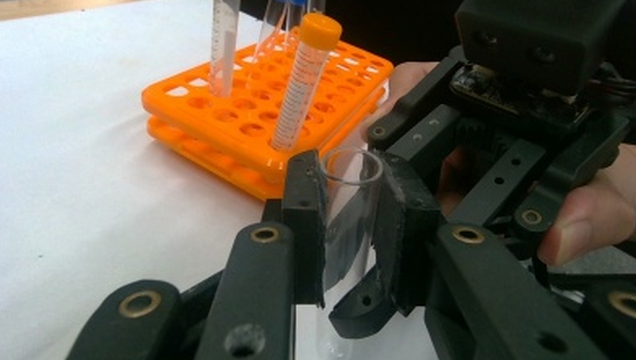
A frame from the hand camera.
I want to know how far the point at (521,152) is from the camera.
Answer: 5.0in.
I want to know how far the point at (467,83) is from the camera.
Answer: 5.7in.
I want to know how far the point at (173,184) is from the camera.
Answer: 9.7in.
